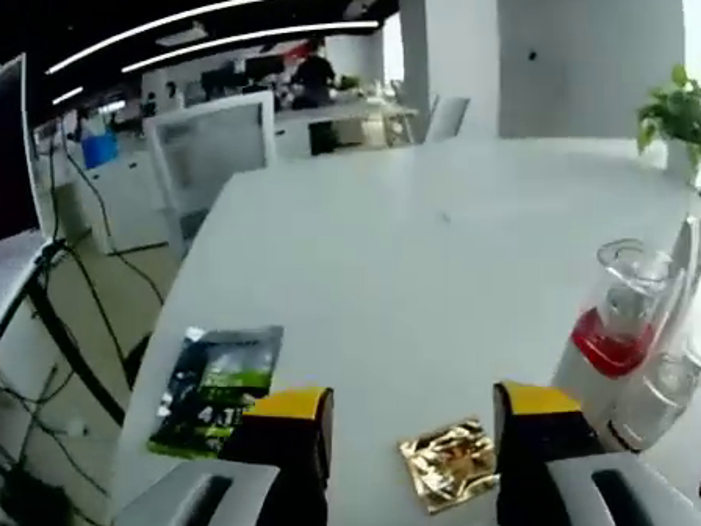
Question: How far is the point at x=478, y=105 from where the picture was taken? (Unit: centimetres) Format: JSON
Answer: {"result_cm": 258.2}

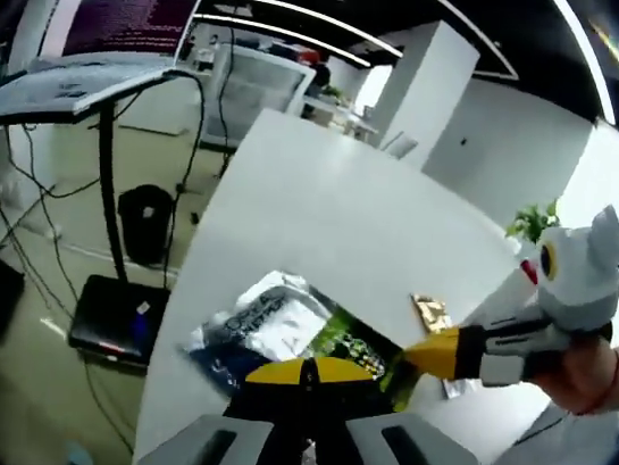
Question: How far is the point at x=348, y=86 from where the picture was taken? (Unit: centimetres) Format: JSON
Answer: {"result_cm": 462.5}

